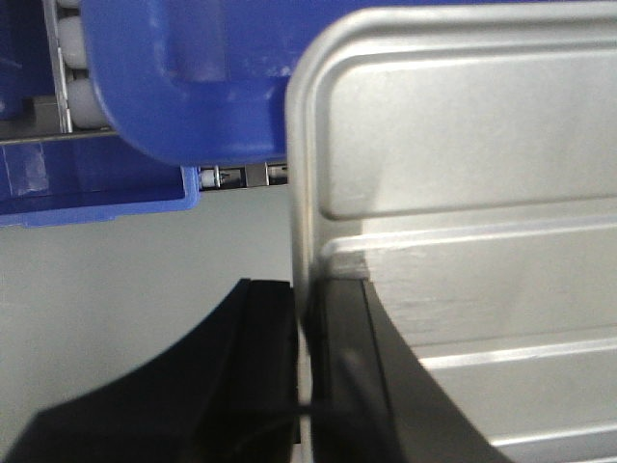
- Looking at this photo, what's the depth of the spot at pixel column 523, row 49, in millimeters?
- The camera is 113 millimeters from the spot at pixel column 523, row 49.
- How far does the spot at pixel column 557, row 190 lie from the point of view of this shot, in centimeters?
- Depth: 12.7 centimeters.
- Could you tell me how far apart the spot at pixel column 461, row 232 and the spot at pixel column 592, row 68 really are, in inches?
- About 2.0 inches.
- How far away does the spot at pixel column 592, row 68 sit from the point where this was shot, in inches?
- Roughly 4.6 inches.
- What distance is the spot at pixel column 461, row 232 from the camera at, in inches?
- It's about 5.1 inches away.
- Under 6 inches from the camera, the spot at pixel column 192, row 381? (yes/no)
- Yes.
